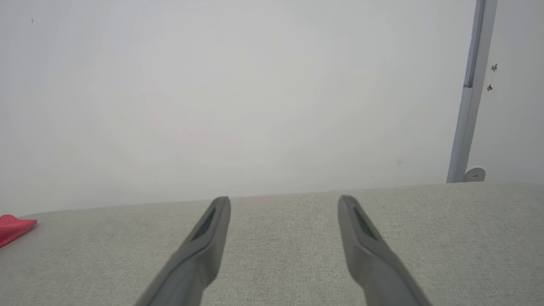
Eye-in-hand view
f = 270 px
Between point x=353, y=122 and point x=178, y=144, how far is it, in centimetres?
34.4 centimetres
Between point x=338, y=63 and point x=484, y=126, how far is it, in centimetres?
31.7 centimetres
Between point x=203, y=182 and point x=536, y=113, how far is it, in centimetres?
66.9 centimetres
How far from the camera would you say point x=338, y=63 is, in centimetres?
44.1 centimetres
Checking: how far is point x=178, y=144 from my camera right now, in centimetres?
53.7 centimetres
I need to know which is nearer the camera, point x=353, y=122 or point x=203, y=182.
Point x=353, y=122
